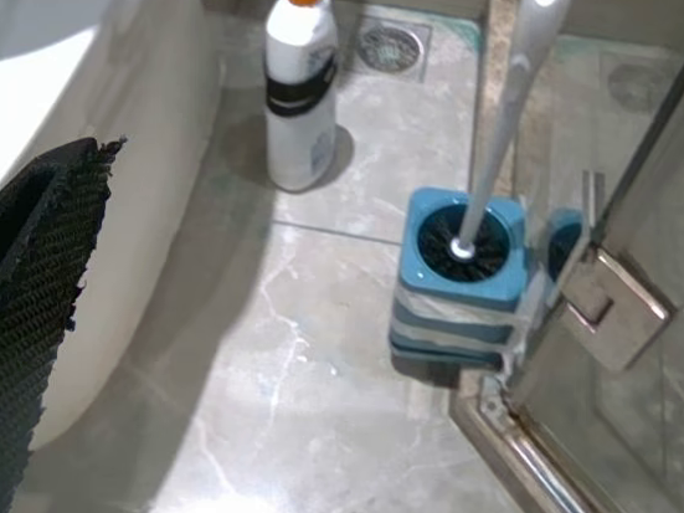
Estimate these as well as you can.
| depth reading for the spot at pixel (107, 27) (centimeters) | 45 |
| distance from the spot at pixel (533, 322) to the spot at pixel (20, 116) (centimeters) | 38 |
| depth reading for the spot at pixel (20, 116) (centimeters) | 41 |
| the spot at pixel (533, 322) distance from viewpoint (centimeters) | 60 |
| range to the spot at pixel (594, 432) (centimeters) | 57 |
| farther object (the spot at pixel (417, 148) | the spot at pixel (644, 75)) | spot at pixel (417, 148) |
